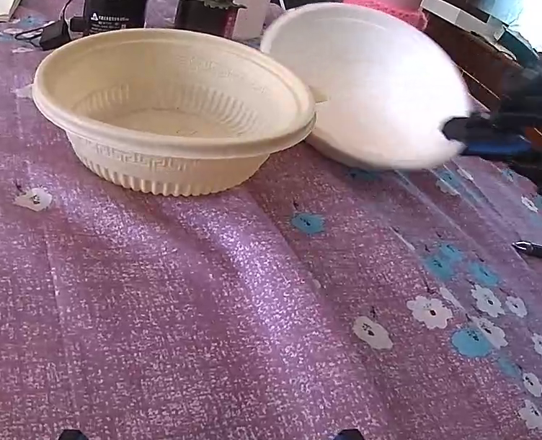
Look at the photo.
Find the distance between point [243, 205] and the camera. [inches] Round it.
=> 8 inches
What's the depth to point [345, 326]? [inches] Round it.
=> 7 inches
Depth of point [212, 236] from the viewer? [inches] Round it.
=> 8 inches
